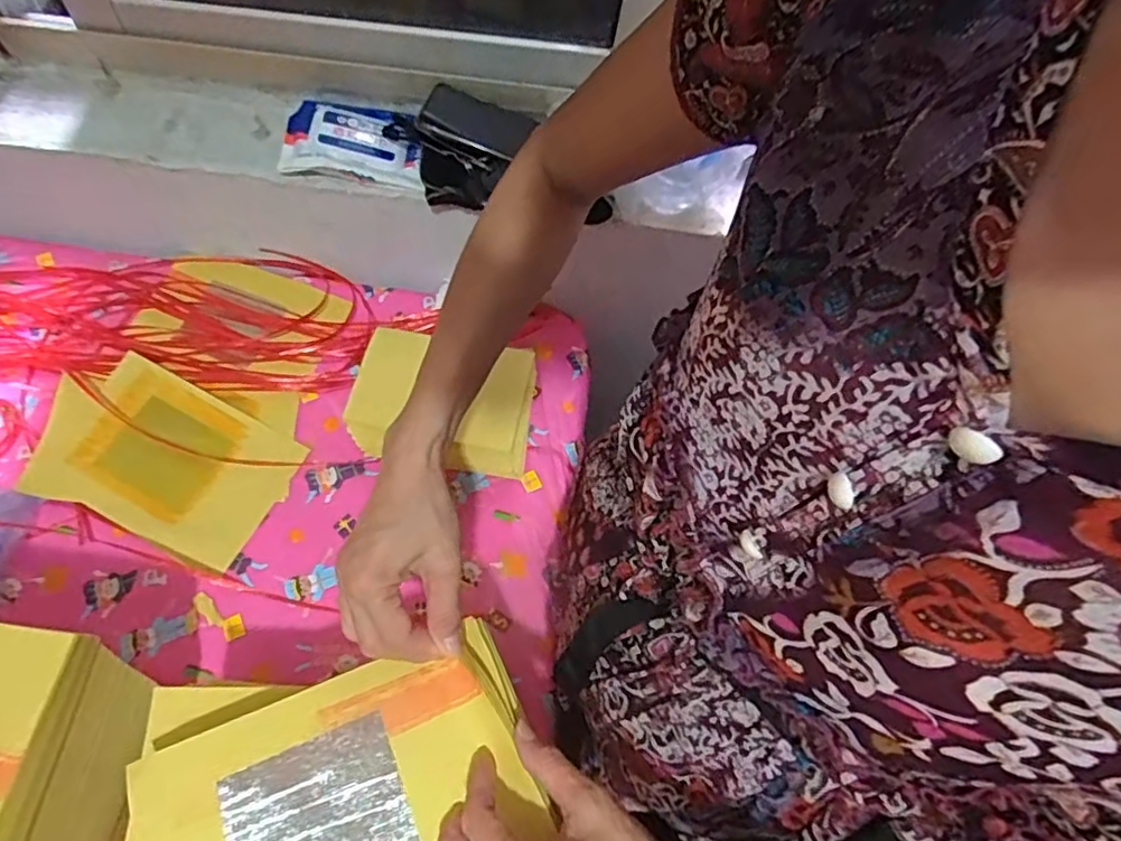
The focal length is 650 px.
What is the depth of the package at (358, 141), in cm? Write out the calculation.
Edge pixels: (283, 135), (421, 155)
True span ≈ 14.4 cm
Span in pixels = √((421 − 283)² + (155 − 135)²) = 139 px
Depth = focal length × true span ÷ span in pixels = 650 × 14.4 ÷ 139 = 67.3 cm
